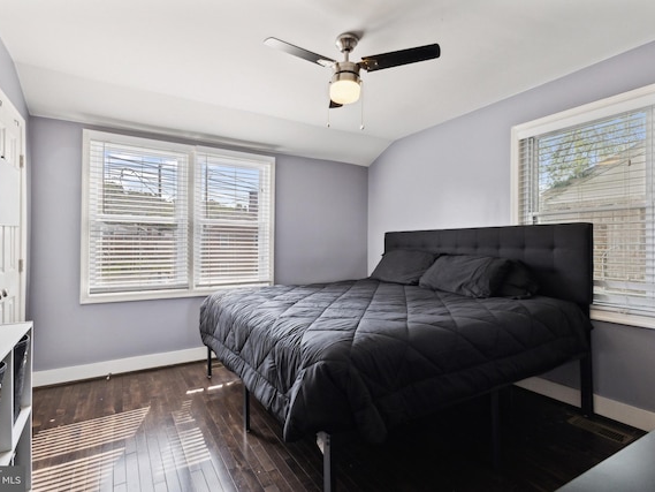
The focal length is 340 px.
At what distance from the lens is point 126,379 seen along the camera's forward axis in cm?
301

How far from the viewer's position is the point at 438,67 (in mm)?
2551

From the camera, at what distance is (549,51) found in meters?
2.39

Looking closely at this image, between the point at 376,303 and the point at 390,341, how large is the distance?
2.70 ft

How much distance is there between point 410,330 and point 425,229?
7.84 ft

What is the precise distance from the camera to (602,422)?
95.6 inches

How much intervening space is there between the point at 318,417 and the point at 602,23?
2717mm

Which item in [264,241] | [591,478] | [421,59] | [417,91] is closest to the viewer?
[591,478]

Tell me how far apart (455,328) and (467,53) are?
6.10ft

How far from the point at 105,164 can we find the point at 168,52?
1.39 m

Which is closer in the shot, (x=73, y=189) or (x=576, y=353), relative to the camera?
(x=576, y=353)

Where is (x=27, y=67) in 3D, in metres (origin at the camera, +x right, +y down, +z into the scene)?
(-2.20, -1.30, 2.42)

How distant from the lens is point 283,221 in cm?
410

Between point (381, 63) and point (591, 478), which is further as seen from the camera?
point (381, 63)

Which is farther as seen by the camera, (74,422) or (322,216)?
(322,216)

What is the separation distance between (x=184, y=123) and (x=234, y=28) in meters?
1.48

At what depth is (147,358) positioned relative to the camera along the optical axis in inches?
128

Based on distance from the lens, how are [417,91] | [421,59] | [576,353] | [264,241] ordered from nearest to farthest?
[421,59] → [576,353] → [417,91] → [264,241]

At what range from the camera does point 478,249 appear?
3239 millimetres

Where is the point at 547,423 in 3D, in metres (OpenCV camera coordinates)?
(1.49, 1.20, 2.39)

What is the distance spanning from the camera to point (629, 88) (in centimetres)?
241

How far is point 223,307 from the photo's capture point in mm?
2575

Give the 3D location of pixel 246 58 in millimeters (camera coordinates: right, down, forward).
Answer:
(-571, -1319, 2388)
